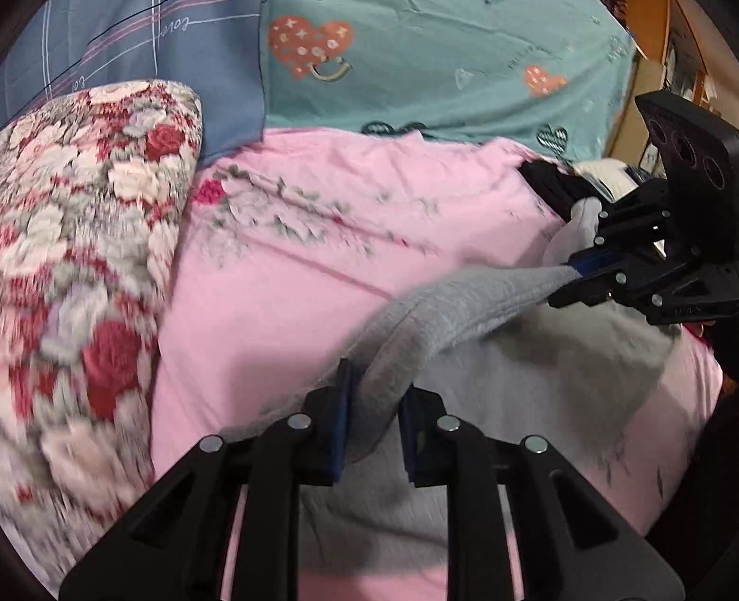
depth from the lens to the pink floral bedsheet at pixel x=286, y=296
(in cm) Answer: 27.8 centimeters
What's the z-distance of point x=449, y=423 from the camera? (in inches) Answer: 3.1 inches
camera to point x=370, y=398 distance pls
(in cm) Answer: 10.0 centimeters
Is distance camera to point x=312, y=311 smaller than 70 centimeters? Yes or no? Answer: Yes
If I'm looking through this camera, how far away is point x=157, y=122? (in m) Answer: 0.235 meters
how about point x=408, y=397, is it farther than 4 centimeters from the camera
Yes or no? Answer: Yes
